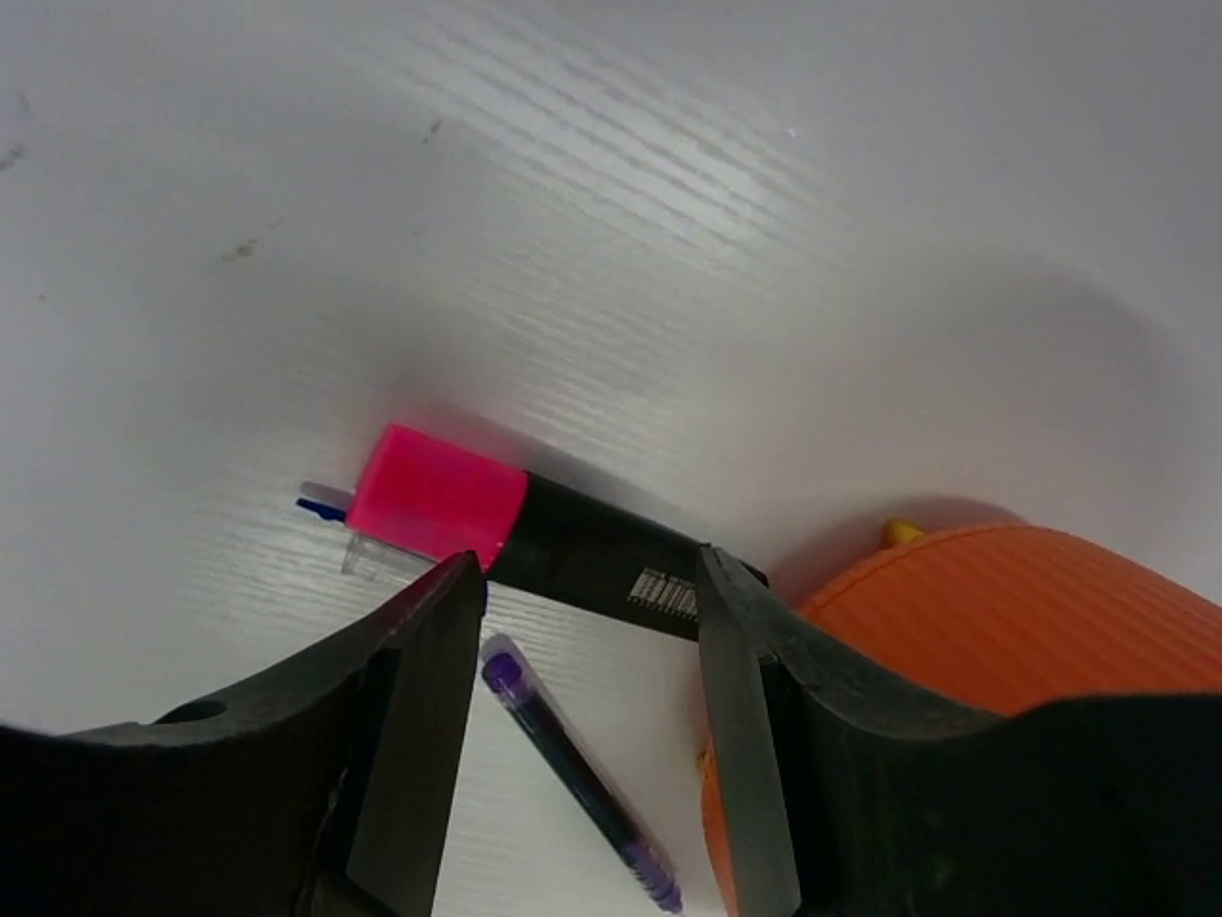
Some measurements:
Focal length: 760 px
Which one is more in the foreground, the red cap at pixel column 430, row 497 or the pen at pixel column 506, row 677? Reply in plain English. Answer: In the comparison between the red cap at pixel column 430, row 497 and the pen at pixel column 506, row 677, the closer to the camera is the red cap.
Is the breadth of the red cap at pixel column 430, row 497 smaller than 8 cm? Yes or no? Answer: yes
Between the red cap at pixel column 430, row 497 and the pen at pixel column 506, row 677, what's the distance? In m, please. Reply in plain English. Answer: The Euclidean distance from the red cap at pixel column 430, row 497 to the pen at pixel column 506, row 677 measures 0.060 m.
